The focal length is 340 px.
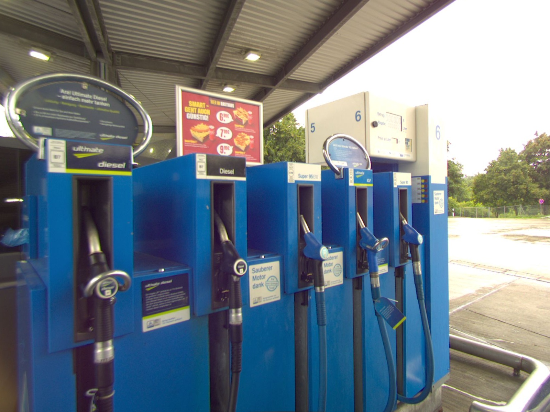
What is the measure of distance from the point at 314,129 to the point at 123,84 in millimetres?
1356

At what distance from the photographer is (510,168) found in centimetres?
4856

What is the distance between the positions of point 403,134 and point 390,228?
19.9 metres

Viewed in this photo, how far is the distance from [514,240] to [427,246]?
209 inches

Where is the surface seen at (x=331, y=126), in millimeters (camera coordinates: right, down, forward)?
(344, -469, 2067)

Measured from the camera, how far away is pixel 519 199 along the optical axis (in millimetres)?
47198

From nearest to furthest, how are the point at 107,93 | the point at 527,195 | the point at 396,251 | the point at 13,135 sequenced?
1. the point at 107,93
2. the point at 13,135
3. the point at 396,251
4. the point at 527,195

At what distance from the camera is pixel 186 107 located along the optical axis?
144cm

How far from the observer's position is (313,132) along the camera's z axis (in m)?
2.20

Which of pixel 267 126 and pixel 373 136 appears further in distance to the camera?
pixel 373 136

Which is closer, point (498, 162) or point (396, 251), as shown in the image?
point (396, 251)

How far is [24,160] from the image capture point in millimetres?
1999

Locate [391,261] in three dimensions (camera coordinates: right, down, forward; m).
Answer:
(3.07, 1.39, 8.86)

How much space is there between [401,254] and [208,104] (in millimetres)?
9821

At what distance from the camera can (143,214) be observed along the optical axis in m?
2.35

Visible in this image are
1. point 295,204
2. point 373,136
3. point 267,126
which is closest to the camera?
point 267,126

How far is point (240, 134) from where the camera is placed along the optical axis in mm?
1546

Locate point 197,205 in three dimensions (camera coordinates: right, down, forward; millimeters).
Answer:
(-425, -1, 1910)

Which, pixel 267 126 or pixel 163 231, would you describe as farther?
pixel 163 231

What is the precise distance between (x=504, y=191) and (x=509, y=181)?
1635 mm

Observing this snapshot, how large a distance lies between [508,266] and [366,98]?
7864mm

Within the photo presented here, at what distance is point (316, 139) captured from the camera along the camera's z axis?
7.34ft

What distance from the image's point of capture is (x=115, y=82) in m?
1.04
